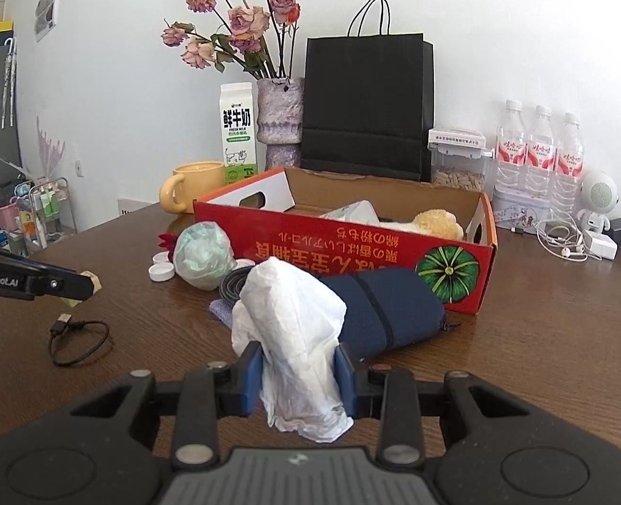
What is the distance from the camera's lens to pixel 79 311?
0.301 m

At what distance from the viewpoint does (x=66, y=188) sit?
152.7 centimetres

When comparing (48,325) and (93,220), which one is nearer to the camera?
(48,325)

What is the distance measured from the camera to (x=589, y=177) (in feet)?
1.648

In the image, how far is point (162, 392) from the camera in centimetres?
8.3

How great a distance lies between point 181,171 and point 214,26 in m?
0.559

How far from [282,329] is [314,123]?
0.638 metres

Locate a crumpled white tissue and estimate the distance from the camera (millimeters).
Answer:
[294,328], 123 millimeters

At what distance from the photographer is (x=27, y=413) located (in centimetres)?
17.4

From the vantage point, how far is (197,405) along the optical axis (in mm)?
71

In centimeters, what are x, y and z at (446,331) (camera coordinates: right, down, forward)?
(11.9, 6.7, 28.5)

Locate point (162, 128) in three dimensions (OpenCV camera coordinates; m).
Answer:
(-0.500, -0.427, 1.075)

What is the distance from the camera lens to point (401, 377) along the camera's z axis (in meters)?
0.088

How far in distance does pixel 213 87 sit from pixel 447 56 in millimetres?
646

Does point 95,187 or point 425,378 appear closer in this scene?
point 425,378

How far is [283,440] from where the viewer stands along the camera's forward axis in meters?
0.185

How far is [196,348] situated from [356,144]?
0.522m

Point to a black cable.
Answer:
(79, 342)

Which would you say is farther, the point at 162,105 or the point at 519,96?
the point at 162,105
